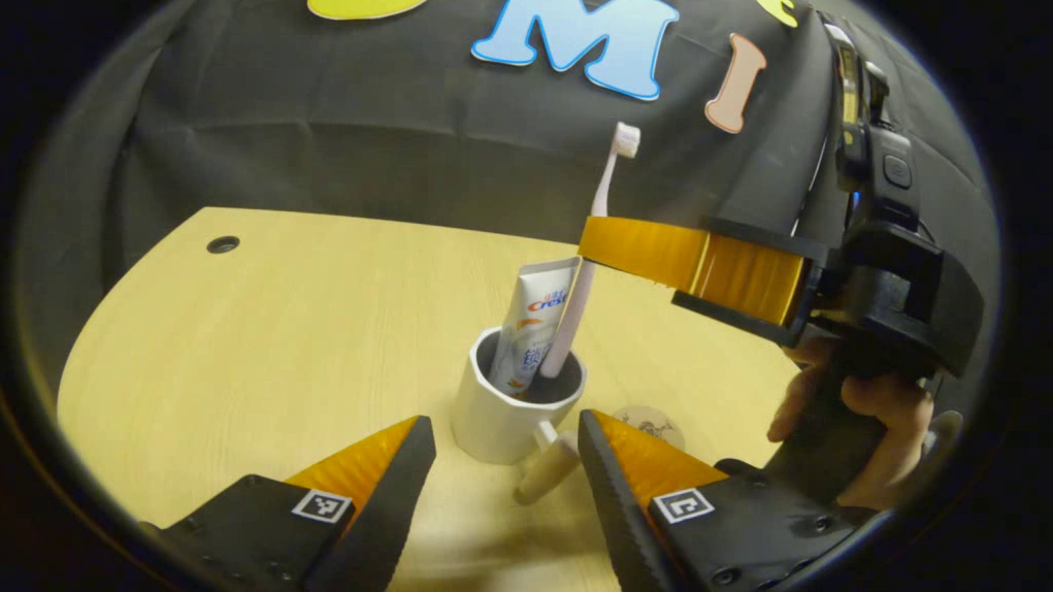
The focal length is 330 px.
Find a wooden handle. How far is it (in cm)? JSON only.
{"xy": [558, 458], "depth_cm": 17.1}
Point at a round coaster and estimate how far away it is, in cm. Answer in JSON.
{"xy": [640, 417], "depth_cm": 32.9}
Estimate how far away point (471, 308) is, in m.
0.436
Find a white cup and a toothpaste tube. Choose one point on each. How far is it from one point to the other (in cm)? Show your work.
White cup: pixel (503, 425), depth: about 20.8 cm
Toothpaste tube: pixel (535, 311), depth: about 19.3 cm
Difference in the image plane: about 9.3 cm
Depth difference = 20.8 - 19.3 = 1.5 cm
Distance = sqrt(difference in the image plane^2 + depth difference^2) = sqrt(9.3^2 + 1.5^2) = 9.4 cm
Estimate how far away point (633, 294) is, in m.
0.594
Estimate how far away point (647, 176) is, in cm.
64.9
